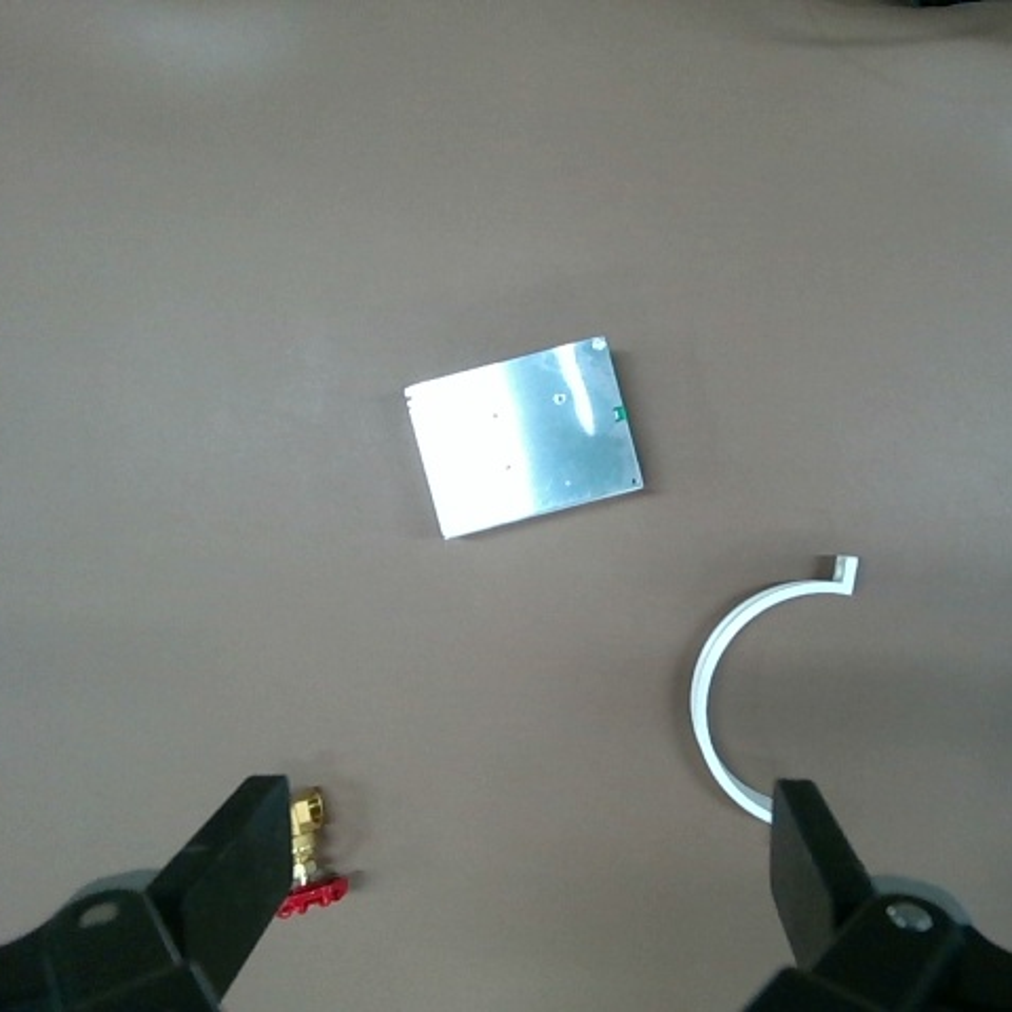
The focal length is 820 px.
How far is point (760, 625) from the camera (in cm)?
55.1
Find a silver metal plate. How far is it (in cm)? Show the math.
Pixel: (521, 437)
Opposite edges: (425, 463), (625, 411)
Apparent size = √((625 - 425)² + (463 - 411)²) = 207 px
Real size ≈ 12.9 cm
Depth = focal length · real size / apparent size = 820 · 12.9 / 207 = 51.1 cm
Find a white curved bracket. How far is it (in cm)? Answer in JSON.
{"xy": [755, 802], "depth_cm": 53.3}
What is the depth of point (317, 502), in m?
0.551
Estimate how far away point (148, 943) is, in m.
0.098
